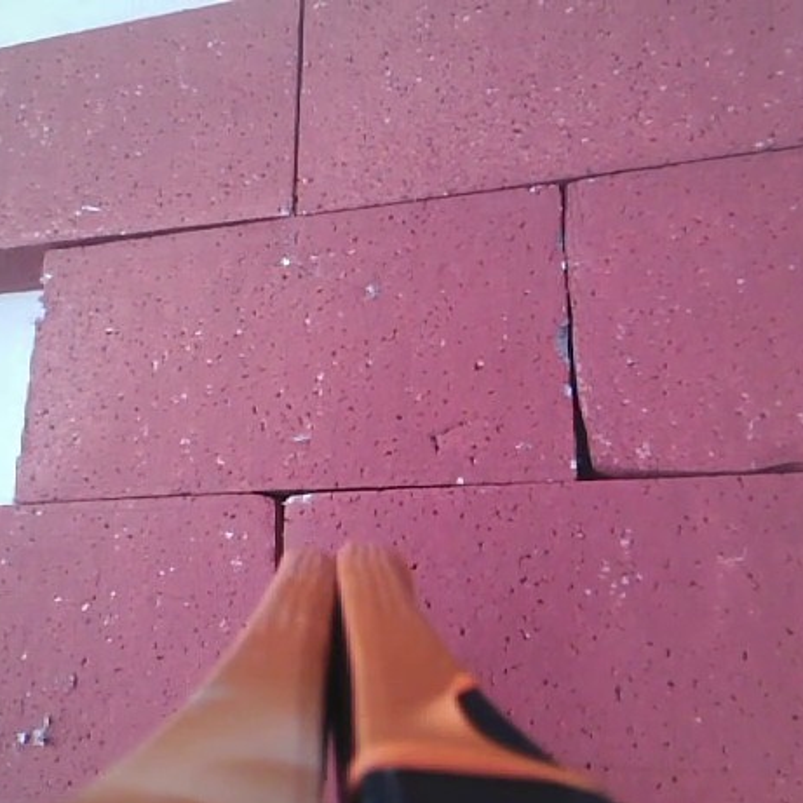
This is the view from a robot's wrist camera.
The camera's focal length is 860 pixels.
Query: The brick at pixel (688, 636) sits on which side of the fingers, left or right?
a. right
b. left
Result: a. right
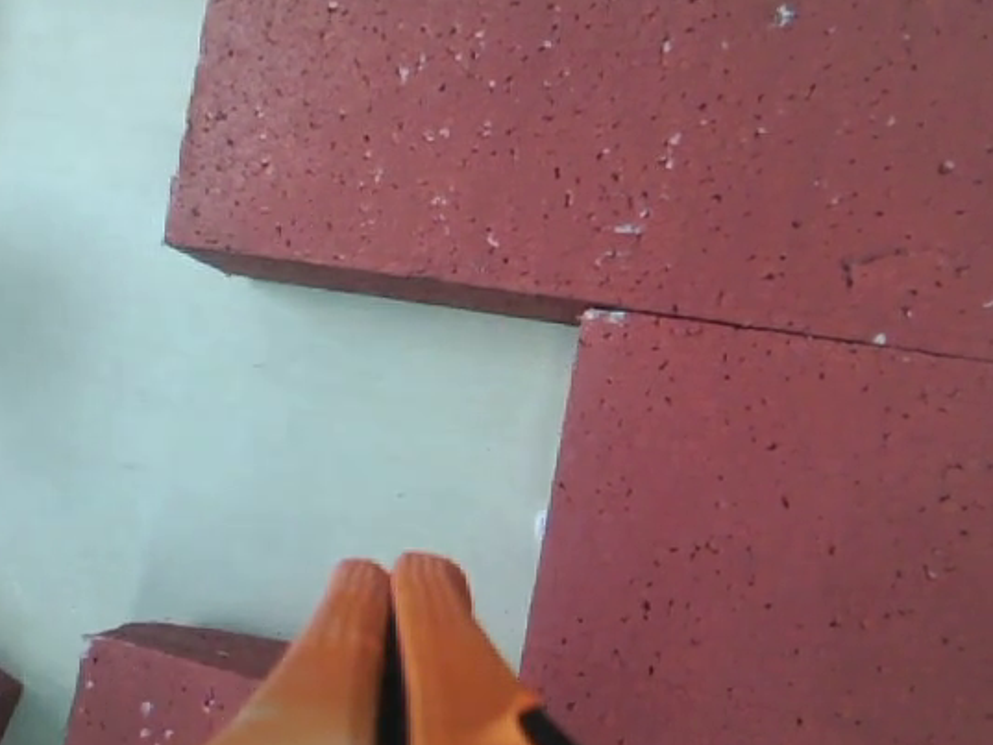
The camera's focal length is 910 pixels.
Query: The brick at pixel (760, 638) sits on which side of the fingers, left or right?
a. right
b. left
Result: a. right
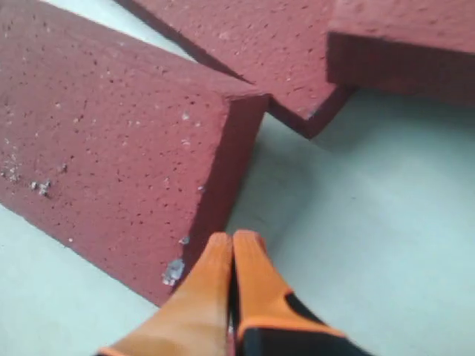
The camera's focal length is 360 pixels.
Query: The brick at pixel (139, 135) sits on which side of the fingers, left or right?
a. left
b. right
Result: a. left
